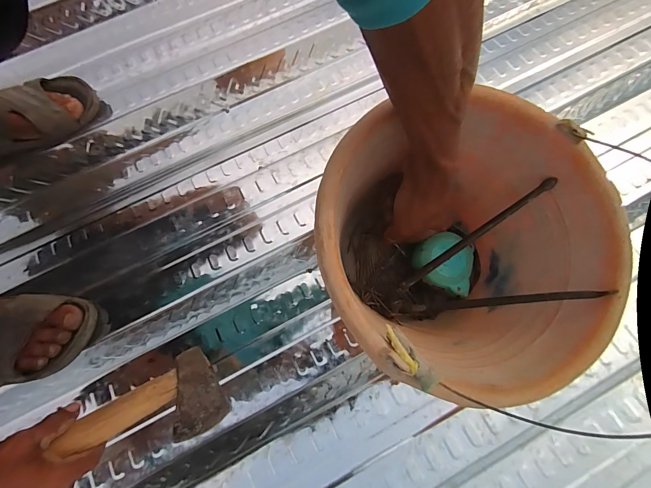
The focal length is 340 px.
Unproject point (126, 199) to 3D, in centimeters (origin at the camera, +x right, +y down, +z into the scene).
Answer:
(-32.7, -7.2, 55.3)

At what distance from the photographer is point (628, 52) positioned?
55.0cm

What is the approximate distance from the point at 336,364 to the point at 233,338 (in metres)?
0.148

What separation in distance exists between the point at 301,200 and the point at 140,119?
33.1 centimetres

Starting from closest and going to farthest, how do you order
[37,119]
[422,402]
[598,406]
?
[422,402] < [598,406] < [37,119]

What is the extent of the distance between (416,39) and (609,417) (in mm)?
524

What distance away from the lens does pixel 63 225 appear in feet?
1.788

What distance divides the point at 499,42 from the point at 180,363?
75.8 cm

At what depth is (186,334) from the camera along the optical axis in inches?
18.63

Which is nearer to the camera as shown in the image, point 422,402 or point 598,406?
point 422,402

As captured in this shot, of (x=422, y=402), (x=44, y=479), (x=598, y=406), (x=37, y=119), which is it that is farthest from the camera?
(x=37, y=119)

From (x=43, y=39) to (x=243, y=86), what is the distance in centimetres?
44.2

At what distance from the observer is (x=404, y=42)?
171mm

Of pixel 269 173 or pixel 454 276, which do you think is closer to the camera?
pixel 454 276

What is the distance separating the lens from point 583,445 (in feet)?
1.370

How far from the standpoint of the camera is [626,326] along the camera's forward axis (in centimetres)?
42.4

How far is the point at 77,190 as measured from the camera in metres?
0.569

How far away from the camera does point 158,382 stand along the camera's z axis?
0.381m

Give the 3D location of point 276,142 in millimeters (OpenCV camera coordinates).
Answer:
(-83, -173, 575)

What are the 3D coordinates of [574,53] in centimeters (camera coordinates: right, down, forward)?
(41.0, -31.3, 55.3)

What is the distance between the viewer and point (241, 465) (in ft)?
1.245

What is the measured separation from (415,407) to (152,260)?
38.9 centimetres
